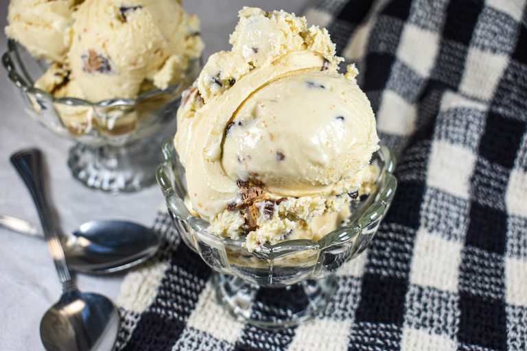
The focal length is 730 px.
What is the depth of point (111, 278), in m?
0.370
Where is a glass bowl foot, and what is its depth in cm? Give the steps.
Location: (273, 301)
Endpoints: (217, 298), (328, 301)
Size in the image = √((328 - 217)² + (301 - 298)²) = 111 px
Physical size ≈ 5.4 cm
Distance from the camera = focal length · physical size / size in the image = 730 · 5.4 / 111 = 35.5 cm
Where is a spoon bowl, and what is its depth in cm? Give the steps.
Location: (109, 246)
Endpoints: (64, 251), (158, 240)
Size in the image = √((158 - 64)² + (251 - 240)²) = 95 px
Physical size ≈ 4.9 cm
Distance from the camera = focal length · physical size / size in the image = 730 · 4.9 / 95 = 37.7 cm
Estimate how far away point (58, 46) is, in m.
0.386
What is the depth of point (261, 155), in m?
0.295
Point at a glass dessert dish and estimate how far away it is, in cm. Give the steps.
Location: (281, 264)
Endpoints: (193, 249), (364, 249)
Size in the image = 364 - 193 = 171 px
Physical size ≈ 7.6 cm
Distance from the camera = focal length · physical size / size in the image = 730 · 7.6 / 171 = 32.4 cm
